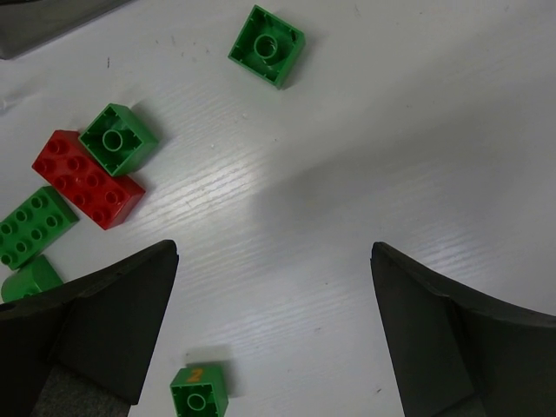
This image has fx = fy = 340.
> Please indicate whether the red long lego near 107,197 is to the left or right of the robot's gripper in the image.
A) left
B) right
A
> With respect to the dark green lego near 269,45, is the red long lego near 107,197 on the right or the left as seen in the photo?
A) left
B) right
A
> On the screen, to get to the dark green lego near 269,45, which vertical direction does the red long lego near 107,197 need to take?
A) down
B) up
B
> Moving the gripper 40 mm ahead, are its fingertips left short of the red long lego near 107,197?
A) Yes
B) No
A
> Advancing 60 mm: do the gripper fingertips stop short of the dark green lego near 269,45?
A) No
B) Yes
B
